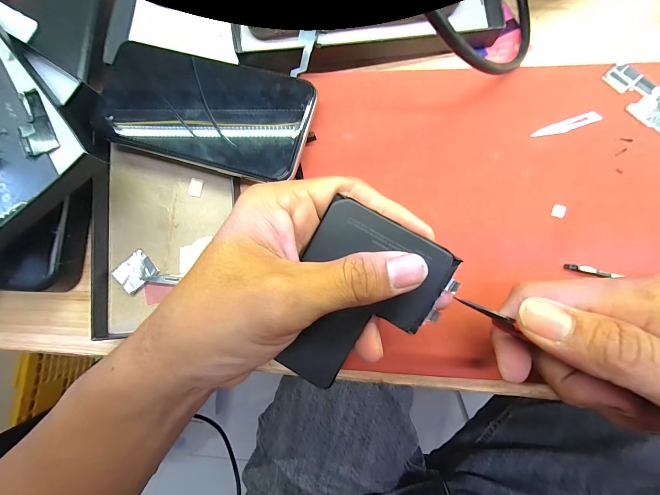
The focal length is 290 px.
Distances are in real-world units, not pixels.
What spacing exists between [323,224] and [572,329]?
108 millimetres

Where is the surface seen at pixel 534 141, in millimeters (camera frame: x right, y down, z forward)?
(128, -66, 181)

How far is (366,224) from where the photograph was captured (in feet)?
0.44

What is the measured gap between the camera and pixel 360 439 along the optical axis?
0.29m

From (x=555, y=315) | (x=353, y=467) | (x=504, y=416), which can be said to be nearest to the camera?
(x=555, y=315)

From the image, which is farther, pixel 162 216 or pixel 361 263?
pixel 162 216

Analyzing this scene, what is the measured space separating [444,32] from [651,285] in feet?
0.43

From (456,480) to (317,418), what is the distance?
195 millimetres

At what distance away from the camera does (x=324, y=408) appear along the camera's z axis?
0.950 ft

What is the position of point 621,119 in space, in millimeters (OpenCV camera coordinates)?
(178, -78, 177)

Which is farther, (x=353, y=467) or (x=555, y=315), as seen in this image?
(x=353, y=467)

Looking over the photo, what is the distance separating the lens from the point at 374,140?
7.50 inches

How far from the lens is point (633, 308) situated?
10.9 cm

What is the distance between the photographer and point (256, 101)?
0.18 m

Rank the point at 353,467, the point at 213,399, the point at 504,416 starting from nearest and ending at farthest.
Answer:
the point at 353,467 < the point at 504,416 < the point at 213,399

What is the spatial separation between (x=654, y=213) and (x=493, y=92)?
0.12 metres

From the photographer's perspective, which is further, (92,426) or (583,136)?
(583,136)

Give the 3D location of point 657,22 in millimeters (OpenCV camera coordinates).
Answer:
(212, -146, 188)

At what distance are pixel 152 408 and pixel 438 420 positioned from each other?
900 mm

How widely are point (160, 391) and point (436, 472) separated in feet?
1.27

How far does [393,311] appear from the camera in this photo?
13.8 cm

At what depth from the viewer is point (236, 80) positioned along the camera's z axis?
0.601ft

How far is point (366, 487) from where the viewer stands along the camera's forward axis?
29.8cm
